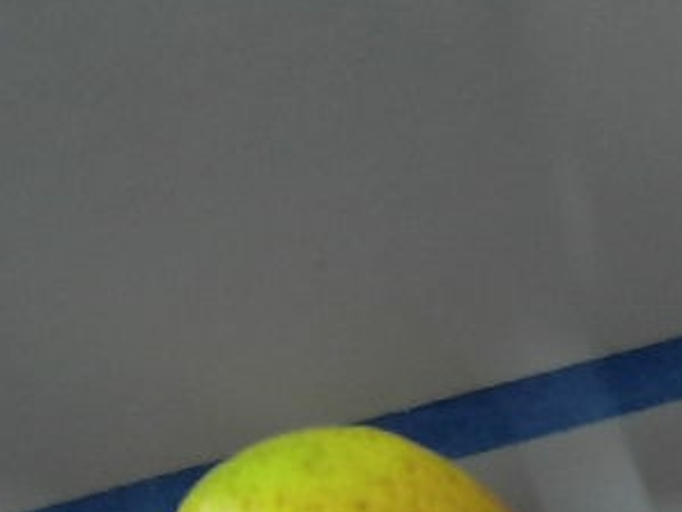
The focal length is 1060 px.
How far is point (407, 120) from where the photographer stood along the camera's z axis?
164mm

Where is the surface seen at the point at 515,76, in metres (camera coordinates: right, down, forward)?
(0.027, -0.028, 0.164)

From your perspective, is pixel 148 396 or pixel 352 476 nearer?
pixel 352 476

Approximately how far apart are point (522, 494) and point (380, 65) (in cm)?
7.2

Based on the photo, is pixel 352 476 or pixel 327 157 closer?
pixel 352 476

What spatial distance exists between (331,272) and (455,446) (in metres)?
0.035

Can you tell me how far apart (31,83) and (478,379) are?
8.3cm

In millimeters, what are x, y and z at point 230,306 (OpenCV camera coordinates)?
(-17, 8, 166)

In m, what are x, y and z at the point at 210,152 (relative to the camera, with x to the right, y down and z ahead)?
(-0.020, -0.016, 0.164)

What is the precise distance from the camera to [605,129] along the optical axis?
16.6 cm

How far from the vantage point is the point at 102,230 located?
0.164 metres

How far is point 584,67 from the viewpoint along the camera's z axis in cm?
16.5

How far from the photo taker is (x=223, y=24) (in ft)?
0.531

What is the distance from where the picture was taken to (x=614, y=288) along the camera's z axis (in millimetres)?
168

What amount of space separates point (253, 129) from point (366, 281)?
2.9 centimetres

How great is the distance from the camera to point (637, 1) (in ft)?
0.539

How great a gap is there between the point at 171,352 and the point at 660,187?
0.081 metres

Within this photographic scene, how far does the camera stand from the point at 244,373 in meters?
0.167

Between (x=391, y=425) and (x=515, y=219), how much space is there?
38 millimetres

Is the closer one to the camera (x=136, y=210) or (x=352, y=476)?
(x=352, y=476)

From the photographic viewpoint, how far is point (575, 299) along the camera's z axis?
0.550 feet
